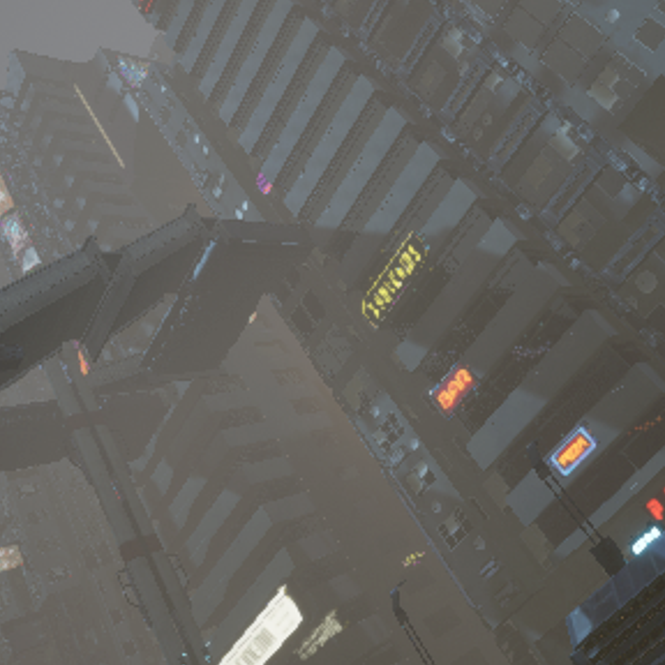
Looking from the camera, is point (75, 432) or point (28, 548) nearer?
point (75, 432)

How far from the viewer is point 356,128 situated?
129 feet

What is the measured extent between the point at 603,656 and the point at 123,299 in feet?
77.6

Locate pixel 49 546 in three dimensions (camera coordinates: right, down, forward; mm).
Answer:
(-25301, 18866, 73272)

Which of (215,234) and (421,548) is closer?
(215,234)

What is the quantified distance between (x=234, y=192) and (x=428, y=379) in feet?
67.0

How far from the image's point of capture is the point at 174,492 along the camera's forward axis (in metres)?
57.9

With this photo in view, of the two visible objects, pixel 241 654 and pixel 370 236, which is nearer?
pixel 370 236

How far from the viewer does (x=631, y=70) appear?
31.0m

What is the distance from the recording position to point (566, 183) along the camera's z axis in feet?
104

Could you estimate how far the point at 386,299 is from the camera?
37782mm

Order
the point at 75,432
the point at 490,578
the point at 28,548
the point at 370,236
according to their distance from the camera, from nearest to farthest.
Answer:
the point at 490,578, the point at 370,236, the point at 75,432, the point at 28,548

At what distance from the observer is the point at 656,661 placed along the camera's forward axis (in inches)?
767

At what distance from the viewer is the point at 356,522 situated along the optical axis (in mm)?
52123

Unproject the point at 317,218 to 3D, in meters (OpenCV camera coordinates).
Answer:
(-0.70, -6.72, 42.02)

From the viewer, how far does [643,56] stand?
30472 millimetres

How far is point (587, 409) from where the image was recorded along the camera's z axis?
101 feet

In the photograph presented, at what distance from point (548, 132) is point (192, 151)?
27.5 m

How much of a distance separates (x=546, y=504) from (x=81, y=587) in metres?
52.8

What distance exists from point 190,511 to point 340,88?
31.6m

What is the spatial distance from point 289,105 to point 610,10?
19.4 metres

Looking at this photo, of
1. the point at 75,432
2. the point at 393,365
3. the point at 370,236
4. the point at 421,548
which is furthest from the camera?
the point at 421,548

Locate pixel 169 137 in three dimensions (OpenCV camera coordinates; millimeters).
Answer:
(-11723, -14591, 54392)
